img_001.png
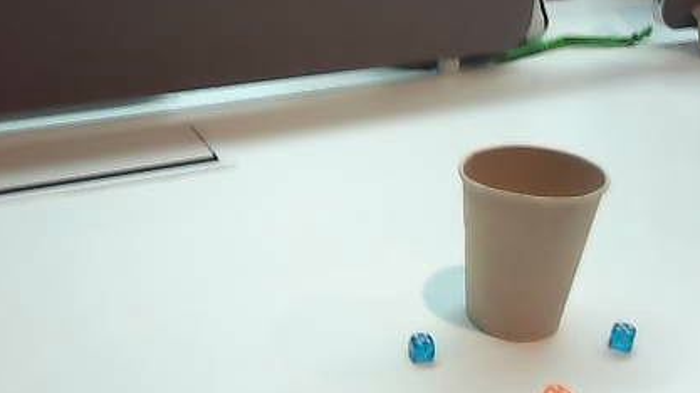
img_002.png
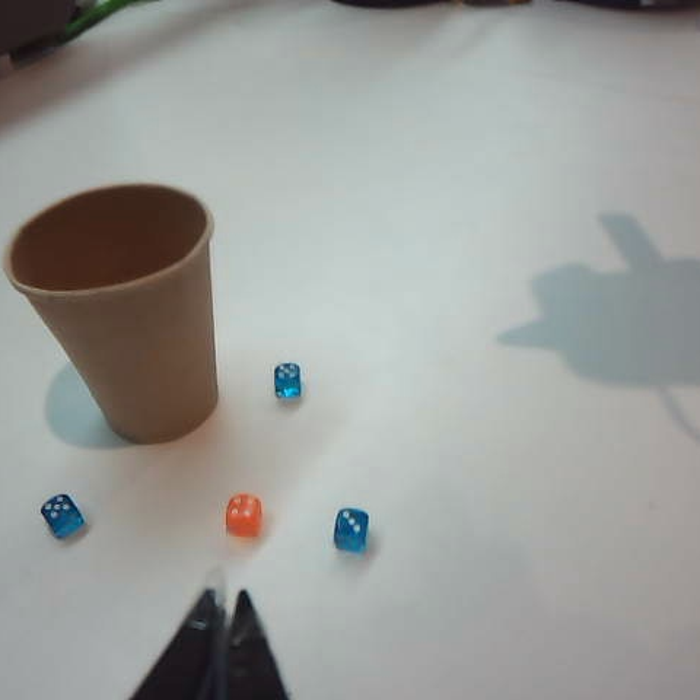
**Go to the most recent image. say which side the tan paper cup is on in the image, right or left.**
Left

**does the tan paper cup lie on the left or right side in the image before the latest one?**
Right

